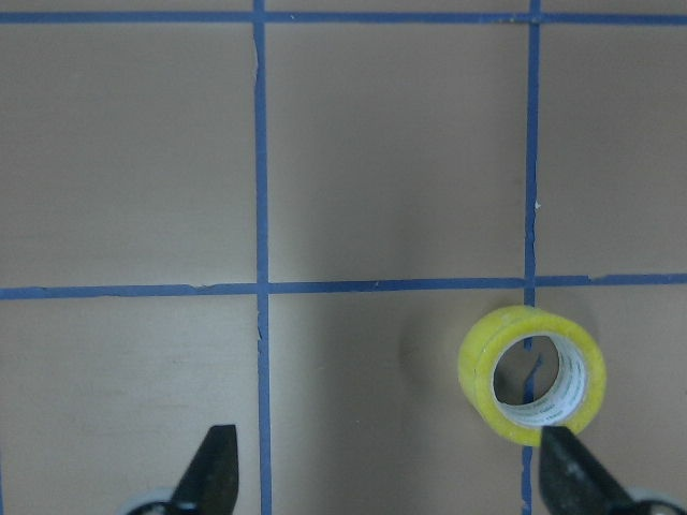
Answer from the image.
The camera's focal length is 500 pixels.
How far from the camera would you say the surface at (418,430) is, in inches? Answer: 18.1 in
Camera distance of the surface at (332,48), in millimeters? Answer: 437 mm
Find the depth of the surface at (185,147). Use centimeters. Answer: 43.6 cm
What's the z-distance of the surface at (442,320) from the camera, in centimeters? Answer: 45.4 cm
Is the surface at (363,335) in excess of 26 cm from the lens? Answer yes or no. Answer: Yes
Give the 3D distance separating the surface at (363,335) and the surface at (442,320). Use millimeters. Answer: 74 mm
